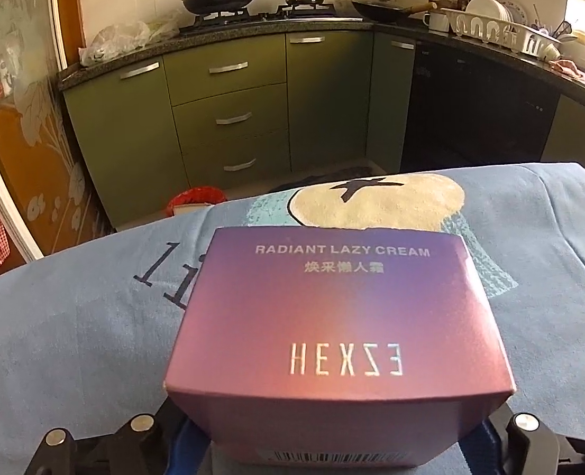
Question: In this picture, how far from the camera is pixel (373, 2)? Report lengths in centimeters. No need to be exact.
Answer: 122 centimeters.

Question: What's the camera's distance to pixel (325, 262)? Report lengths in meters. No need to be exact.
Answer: 0.08 meters.

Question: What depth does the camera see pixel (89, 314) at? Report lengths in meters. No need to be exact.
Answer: 0.15 meters.

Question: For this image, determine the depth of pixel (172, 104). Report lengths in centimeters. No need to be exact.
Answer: 111 centimeters.

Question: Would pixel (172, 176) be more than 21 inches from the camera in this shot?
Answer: Yes.

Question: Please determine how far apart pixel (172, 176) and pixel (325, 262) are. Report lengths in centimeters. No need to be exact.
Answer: 133 centimeters.

